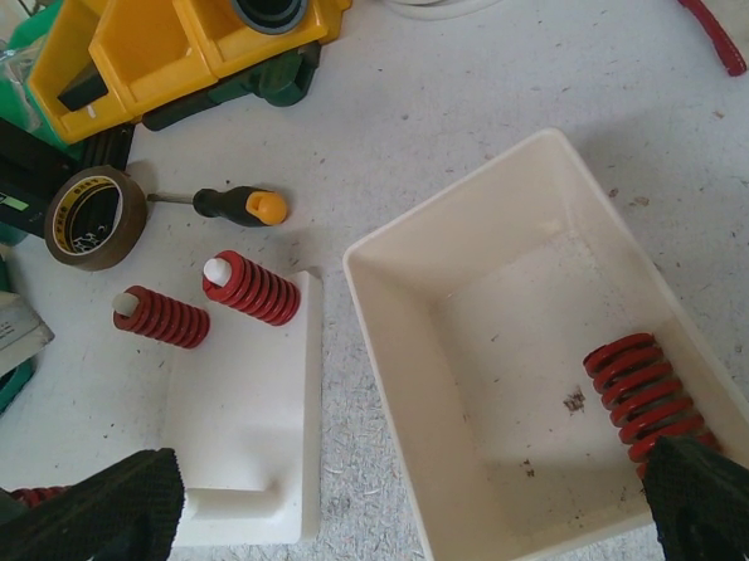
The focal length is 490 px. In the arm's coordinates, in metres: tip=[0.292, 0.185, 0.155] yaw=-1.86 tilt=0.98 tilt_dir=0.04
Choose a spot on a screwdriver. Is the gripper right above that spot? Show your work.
Screwdriver: at (247, 206)
Where the gripper would land: (554, 500)
Gap right in the picture ≈ -0.180 m
Gap up in the picture ≈ 0.193 m
Picture right, in the arm's axes = (cos(yaw), sin(yaw)) = (cos(-1.86), sin(-1.86)) = (-0.285, -0.958)
Picture up, in the arm's axes = (-sin(yaw), cos(yaw)) = (0.958, -0.285)
Move = gap right × picture right + gap up × picture up = -0.180 × (-0.285, -0.958) + 0.193 × (0.958, -0.285) = (0.236, 0.117) m
Goal = tip + move = (0.292, 0.185) + (0.236, 0.117) = (0.528, 0.302) m
Distance to move = √(0.236² + 0.117²) = 0.263 m
Lined up (within 0.02 m)? 0.263 ≥ 0.02, so no
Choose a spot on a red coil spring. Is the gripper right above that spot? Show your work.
Red coil spring: at (256, 292)
Where the gripper would land: (554, 500)
Gap right in the picture ≈ -0.141 m
Gap up in the picture ≈ 0.109 m
Picture right, in the arm's axes = (cos(yaw), sin(yaw)) = (cos(-1.86), sin(-1.86)) = (-0.285, -0.958)
Picture up, in the arm's axes = (-sin(yaw), cos(yaw)) = (0.958, -0.285)
Move = gap right × picture right + gap up × picture up = -0.141 × (-0.285, -0.958) + 0.109 × (0.958, -0.285) = (0.145, 0.104) m
Goal = tip + move = (0.292, 0.185) + (0.145, 0.104) = (0.437, 0.289) m
Distance to move = √(0.145² + 0.104²) = 0.178 m
Lined up (within 0.02 m)? 0.178 ≥ 0.02, so no
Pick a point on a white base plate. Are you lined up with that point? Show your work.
White base plate: at (244, 395)
Where the gripper would land: (554, 500)
Gap right in the picture ≈ -0.177 m
Gap up in the picture ≈ 0.062 m
Picture right, in the arm's axes = (cos(yaw), sin(yaw)) = (cos(-1.86), sin(-1.86)) = (-0.285, -0.958)
Picture up, in the arm's axes = (-sin(yaw), cos(yaw)) = (0.958, -0.285)
Move = gap right × picture right + gap up × picture up = -0.177 × (-0.285, -0.958) + 0.062 × (0.958, -0.285) = (0.110, 0.152) m
Goal = tip + move = (0.292, 0.185) + (0.110, 0.152) = (0.402, 0.337) m
Distance to move = √(0.110² + 0.152²) = 0.188 m
Lined up (within 0.02 m)? 0.188 ≥ 0.02, so no
